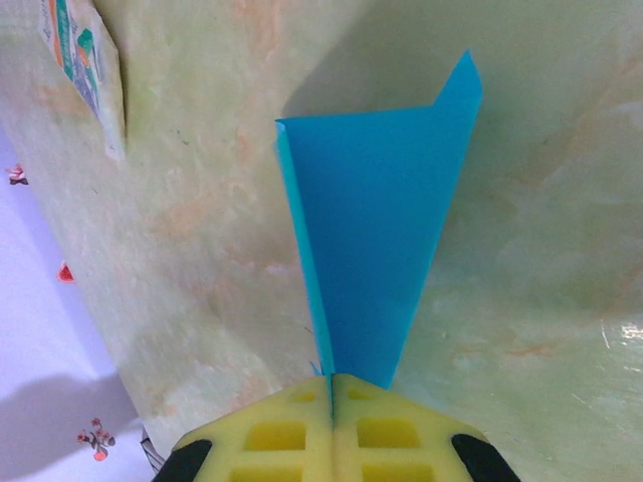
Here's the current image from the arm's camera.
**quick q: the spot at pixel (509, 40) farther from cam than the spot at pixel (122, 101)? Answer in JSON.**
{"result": false}

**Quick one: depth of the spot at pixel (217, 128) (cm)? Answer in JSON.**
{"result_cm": 17.4}

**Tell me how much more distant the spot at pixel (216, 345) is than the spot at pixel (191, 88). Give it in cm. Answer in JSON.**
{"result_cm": 9.0}

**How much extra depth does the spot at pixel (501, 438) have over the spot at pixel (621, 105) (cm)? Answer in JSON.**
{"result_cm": 4.9}

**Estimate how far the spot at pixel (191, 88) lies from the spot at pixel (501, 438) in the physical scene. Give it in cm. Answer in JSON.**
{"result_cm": 18.6}

